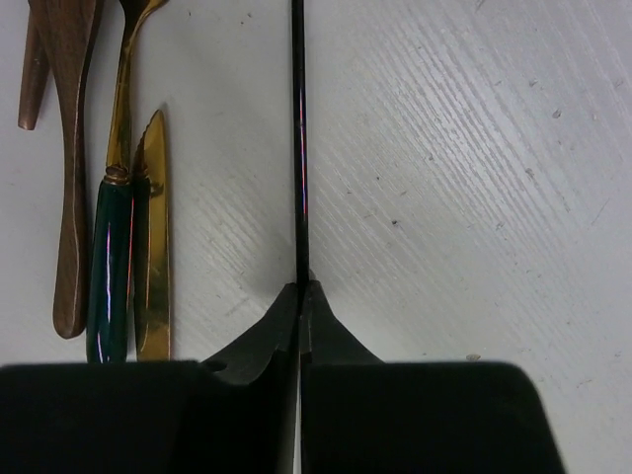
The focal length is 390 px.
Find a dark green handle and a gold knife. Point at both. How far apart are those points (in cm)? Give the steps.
Dark green handle: at (106, 331), depth ≈ 14.7 cm
Gold knife: at (152, 311), depth ≈ 15.0 cm
Difference across the image ≈ 1.8 cm
Depth difference = 15.0 - 14.7 = 0.3 cm
Distance = √(difference across the image² + depth difference²) = √(1.8² + 0.3²) = 1.8 cm
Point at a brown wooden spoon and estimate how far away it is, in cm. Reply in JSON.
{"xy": [66, 24], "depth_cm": 11.1}
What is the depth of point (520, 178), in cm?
13.3
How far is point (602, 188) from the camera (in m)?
0.134
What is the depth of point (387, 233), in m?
0.141
